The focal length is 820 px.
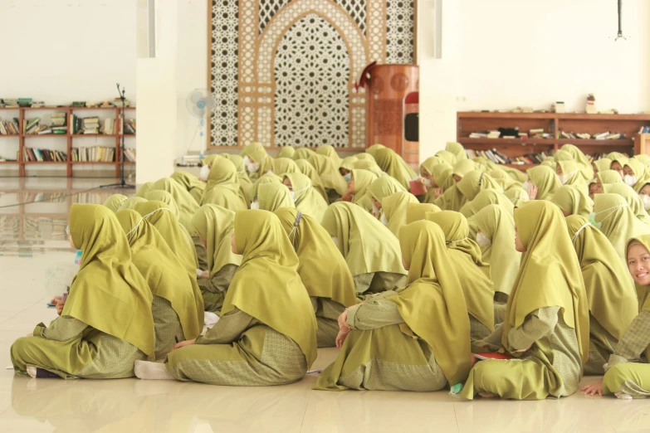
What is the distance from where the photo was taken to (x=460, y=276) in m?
3.77

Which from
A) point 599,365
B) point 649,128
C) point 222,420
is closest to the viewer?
point 222,420

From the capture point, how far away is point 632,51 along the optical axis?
12359 millimetres

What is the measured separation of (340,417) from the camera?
3057 mm

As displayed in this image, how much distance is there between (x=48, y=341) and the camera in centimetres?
346

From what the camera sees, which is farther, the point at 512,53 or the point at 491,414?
the point at 512,53

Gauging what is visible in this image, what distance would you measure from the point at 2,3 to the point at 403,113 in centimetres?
746

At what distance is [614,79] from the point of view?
12.4 m

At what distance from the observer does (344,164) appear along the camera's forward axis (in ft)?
28.2

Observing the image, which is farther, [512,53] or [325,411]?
[512,53]

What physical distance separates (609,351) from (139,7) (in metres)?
8.71

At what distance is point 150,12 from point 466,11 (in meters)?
4.69

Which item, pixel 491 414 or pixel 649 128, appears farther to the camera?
pixel 649 128

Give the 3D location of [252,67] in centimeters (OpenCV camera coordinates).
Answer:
(-107, -221, 1217)

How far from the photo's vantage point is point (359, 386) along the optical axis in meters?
3.36

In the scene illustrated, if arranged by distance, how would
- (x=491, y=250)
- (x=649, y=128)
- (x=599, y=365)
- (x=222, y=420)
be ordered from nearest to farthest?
(x=222, y=420) → (x=599, y=365) → (x=491, y=250) → (x=649, y=128)

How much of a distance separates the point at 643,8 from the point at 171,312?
10771 mm

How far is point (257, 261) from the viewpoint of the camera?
11.4 feet

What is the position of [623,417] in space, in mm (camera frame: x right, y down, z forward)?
(1098, 742, 3025)

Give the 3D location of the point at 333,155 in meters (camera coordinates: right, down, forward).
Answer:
(0.10, -0.70, 9.48)

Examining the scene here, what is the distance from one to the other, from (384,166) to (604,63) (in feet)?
16.9

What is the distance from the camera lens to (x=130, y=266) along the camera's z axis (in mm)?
3582

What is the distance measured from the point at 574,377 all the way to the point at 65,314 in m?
2.08
